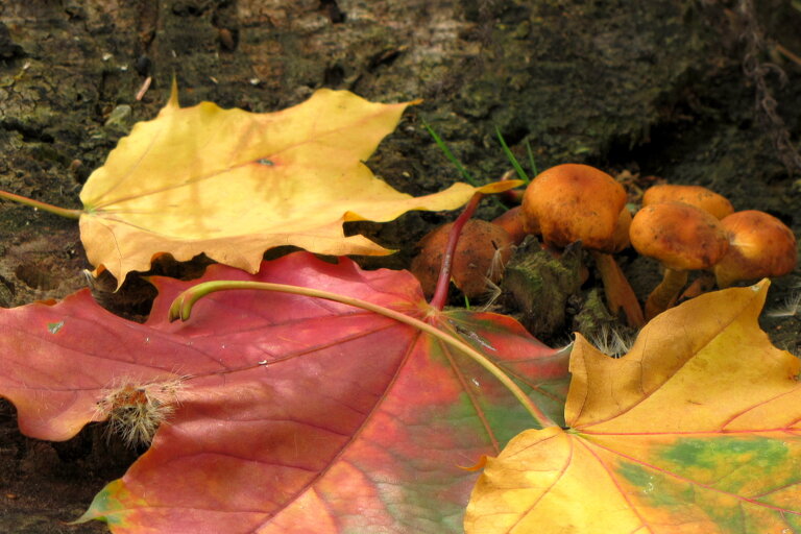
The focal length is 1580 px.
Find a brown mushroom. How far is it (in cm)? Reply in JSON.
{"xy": [585, 223], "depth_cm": 38.8}
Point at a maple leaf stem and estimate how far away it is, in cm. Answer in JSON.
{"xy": [372, 308], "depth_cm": 35.7}
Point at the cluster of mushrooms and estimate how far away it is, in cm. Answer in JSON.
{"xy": [614, 229], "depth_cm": 39.8}
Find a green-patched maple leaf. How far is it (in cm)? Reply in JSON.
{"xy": [741, 496], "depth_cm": 33.5}
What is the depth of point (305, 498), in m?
0.332
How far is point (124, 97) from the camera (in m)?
0.441
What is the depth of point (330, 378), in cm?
35.4
